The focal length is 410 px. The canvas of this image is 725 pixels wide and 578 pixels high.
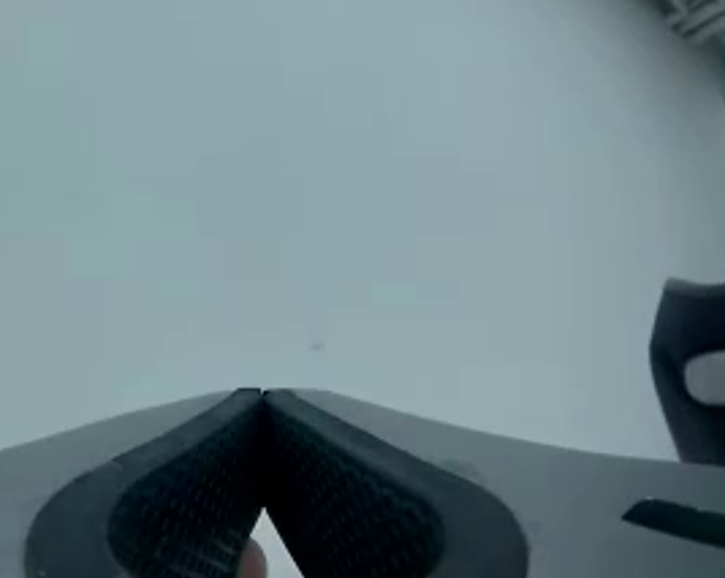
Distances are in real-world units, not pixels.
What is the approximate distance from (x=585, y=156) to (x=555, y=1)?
0.555m

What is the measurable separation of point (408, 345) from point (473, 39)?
0.723 m

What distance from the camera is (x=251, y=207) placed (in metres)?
0.581

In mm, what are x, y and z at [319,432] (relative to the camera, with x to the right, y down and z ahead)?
(-9, 33, 96)

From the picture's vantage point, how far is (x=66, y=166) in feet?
1.445

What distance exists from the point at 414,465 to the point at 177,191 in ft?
1.777

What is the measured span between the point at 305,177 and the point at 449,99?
0.395m

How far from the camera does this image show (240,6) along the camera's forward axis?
0.582 meters

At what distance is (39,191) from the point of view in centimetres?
42.2

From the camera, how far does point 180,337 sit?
52.4 centimetres

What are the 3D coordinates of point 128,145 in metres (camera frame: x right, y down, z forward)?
(-0.324, -0.196, 0.486)

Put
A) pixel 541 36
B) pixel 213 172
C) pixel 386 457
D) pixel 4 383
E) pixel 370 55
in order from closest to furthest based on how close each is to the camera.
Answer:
pixel 386 457, pixel 4 383, pixel 213 172, pixel 370 55, pixel 541 36

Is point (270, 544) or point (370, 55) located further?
point (370, 55)

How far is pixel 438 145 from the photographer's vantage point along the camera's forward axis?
0.782 m

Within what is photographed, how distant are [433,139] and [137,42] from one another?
22.42 inches

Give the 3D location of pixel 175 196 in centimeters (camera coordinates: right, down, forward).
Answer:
(-25.9, -12.4, 52.2)

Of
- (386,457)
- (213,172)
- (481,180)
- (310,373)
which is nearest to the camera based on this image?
(386,457)

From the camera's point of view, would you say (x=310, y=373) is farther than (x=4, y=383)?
Yes

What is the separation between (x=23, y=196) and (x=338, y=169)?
1.595 ft

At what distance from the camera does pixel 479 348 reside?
0.799 m

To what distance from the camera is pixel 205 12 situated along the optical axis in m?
0.548

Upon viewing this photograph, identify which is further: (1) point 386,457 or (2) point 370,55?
(2) point 370,55

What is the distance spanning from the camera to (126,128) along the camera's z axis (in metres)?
0.484
